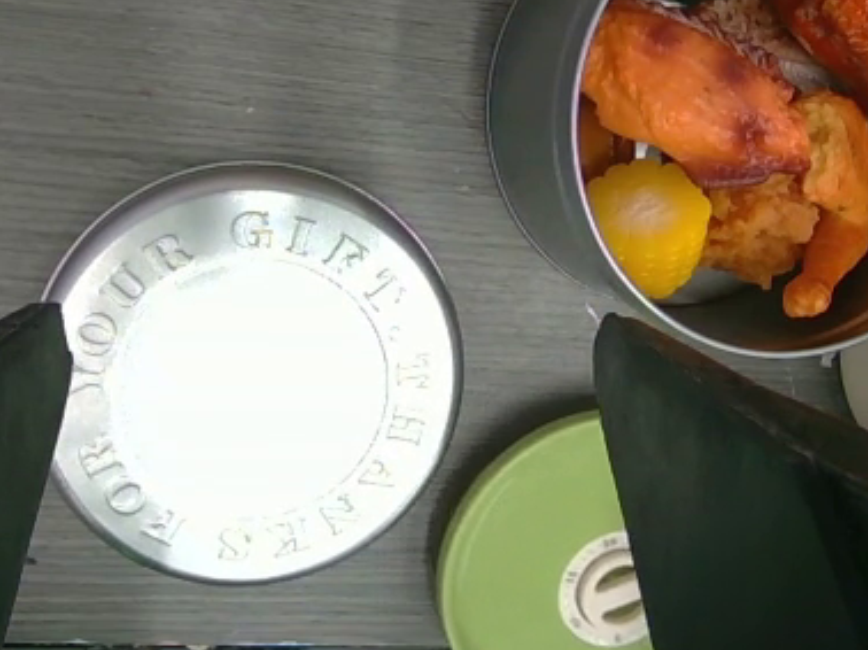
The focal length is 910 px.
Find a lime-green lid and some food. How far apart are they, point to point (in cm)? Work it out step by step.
Lime-green lid: at (538, 586), depth ≈ 30.3 cm
Food: at (651, 210), depth ≈ 25.4 cm
Offset in the image plane ≈ 12.8 cm
Depth offset = 30.3 - 25.4 = 4.9 cm
Straight-line distance = √(offset in the image plane² + depth offset²) = √(12.8² + 4.9²) = 13.7 cm
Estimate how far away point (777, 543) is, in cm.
8.9
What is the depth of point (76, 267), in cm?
26.1
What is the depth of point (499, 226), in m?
0.293
